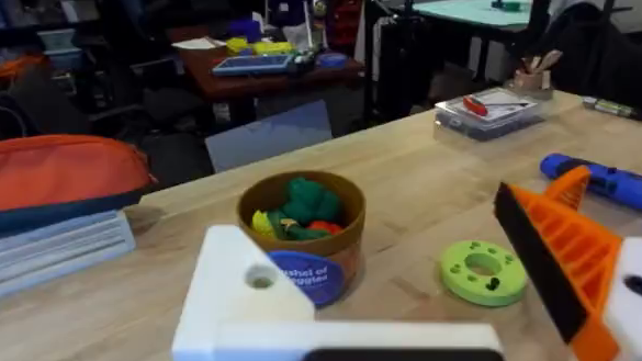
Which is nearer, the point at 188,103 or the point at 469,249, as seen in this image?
the point at 469,249

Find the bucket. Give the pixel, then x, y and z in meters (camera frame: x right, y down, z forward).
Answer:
[302,234], at (-0.019, 0.054, 0.402)

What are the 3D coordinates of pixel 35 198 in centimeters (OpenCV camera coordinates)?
(-33.8, 2.1, 46.5)

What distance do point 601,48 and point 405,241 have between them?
1.496 metres

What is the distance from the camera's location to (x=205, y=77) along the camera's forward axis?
1.617 meters

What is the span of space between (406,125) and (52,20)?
11.601 feet

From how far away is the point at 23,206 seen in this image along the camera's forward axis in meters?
0.460

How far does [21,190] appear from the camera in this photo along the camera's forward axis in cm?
46.1

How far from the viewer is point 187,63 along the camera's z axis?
1809 mm

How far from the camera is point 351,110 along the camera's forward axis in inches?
129.61

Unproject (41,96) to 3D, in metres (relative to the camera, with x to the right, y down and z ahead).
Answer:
(-0.999, -0.301, 1.401)

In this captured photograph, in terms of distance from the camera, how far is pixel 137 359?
373 millimetres

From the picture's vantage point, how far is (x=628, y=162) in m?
0.671

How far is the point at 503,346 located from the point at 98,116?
1.844 metres

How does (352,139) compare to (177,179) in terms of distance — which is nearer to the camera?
(352,139)

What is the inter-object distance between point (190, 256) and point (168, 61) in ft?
8.893

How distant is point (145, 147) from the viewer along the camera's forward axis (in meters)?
1.749

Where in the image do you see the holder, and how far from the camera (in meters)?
(319, 268), 0.384 meters

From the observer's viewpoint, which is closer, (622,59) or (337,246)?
(337,246)
